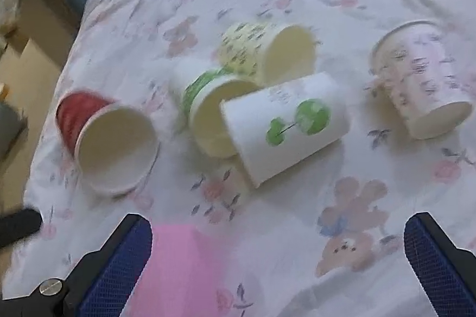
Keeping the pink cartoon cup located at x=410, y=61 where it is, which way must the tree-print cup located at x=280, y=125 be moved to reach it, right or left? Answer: right
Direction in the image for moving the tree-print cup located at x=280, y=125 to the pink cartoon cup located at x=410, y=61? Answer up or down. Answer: up
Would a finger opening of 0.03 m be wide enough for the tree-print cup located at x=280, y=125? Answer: no
